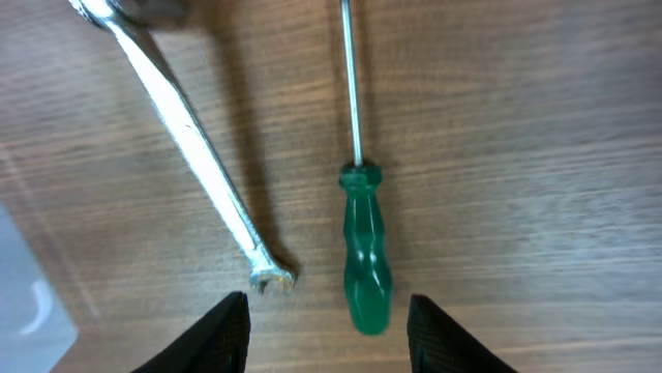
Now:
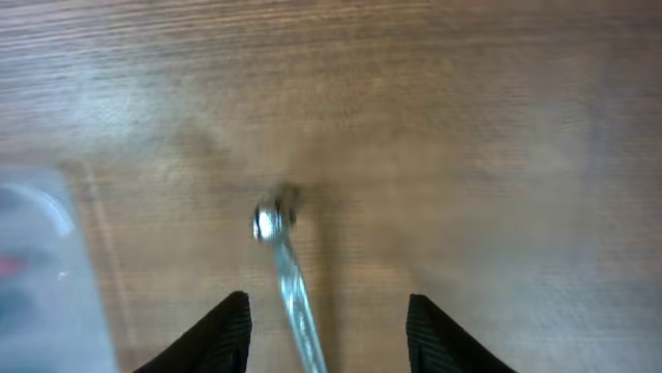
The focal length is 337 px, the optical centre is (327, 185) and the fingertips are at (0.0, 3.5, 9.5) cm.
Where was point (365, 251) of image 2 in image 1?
[282, 68]
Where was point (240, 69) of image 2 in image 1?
out of view
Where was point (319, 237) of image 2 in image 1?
[221, 58]
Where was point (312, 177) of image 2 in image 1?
out of view
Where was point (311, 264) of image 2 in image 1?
[217, 97]
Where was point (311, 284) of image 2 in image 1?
[221, 124]
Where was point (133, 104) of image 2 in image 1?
out of view
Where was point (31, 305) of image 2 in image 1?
out of view
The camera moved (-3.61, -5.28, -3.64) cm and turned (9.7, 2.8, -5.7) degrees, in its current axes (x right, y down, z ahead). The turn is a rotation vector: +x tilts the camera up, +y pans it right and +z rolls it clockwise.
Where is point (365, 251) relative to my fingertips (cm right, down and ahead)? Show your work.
Match in image 1: (282, 68)
Lens distortion: small
Without the rotation = (282, 68) rotated by (-9.7, -2.8, 5.7) degrees = (276, 124)
Shift in y = 124 - 251 = -127 px
Pixels from centre = 124 - 185 = -61 px
Depth = (focal length * move down - pixels from centre * move ahead) / shift = (337 * (-5.28) - (-61) * (-3.64)) / (-127) = (-1779.36 - 222.04) / (-127) = -2001.4 / (-127) = 15.8 cm
Right of the camera = (x - centre x) * depth / focal length = (365 - 327) * 15.8 / 337 = 1.8 cm
Down from the camera = (y - centre y) * depth / focal length = (251 - 185) * 15.8 / 337 = 3.1 cm
Offset = (right, down, depth) - fingertips = (1.8, 3.1, 15.8) - (0.0, 3.5, 9.5) = (1.8, -0.4, 6.3) cm
Is that point where the fingertips would close? no
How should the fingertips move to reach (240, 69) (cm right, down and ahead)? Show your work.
Match in image 1: out of view, so can't triangulate
Depth ≈ 14.5 cm
Right of the camera = (x - centre x) * depth / focal length = (240 - 327) * 14.5 / 337 = -3.7 cm
Down from the camera = (y - centre y) * depth / focal length = (69 - 185) * 14.5 / 337 = -5.0 cm
Offset = (right, down, depth) - fingertips = (-3.7, -5.0, 14.5) - (0.0, 3.5, 9.5) = (-3.7, -8.5, 5.0) cm
Is that point where the fingertips would close? no
